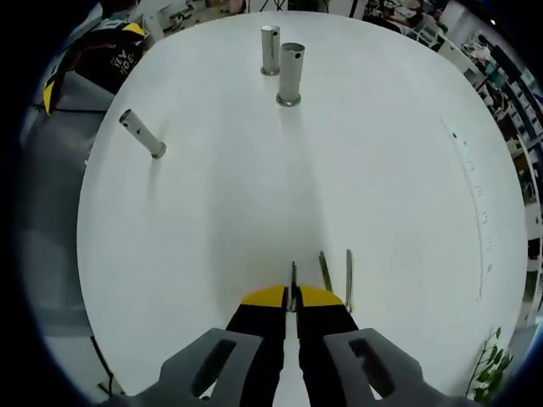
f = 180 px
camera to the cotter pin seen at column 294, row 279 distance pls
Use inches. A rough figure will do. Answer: 5 inches, roughly.
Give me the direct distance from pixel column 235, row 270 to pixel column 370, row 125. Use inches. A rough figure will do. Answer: I'd say 7 inches.
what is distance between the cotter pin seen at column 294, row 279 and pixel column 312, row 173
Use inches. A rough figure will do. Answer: Just about 3 inches.
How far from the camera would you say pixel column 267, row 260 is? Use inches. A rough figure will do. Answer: About 5 inches.
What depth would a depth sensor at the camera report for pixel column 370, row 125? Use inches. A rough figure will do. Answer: Close to 6 inches.
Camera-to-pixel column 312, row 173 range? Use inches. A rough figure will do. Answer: It's 6 inches away.
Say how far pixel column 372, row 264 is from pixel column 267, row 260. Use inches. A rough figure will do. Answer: roughly 3 inches
